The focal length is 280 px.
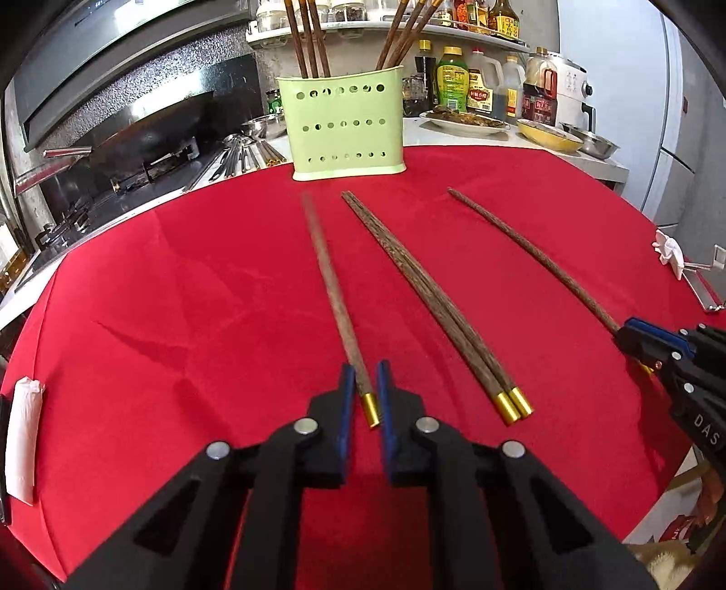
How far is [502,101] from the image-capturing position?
1.997 ft

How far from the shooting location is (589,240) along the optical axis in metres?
0.206

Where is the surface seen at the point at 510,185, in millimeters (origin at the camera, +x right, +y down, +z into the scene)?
(181, -147, 285)

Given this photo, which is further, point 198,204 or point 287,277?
point 198,204

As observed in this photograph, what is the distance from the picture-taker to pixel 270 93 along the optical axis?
560mm

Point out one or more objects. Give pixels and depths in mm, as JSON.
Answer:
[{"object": "red tablecloth", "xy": [181, 317], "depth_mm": 170}, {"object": "green perforated holder", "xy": [346, 122], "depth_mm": 263}]

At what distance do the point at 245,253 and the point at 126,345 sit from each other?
12.5cm

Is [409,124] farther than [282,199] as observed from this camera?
Yes

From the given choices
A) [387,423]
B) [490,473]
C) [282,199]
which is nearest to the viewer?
[490,473]

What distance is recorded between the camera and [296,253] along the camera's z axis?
0.208 meters

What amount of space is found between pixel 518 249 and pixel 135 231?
1.501 feet

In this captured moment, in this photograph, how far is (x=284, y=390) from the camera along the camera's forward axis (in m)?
0.131

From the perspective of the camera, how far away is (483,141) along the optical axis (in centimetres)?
45.2

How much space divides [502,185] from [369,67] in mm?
638

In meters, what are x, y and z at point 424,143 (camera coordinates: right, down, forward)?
(0.110, -0.289, 0.428)

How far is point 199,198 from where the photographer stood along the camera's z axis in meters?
0.322

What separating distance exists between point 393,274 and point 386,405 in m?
0.108

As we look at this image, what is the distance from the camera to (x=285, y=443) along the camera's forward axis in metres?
0.069
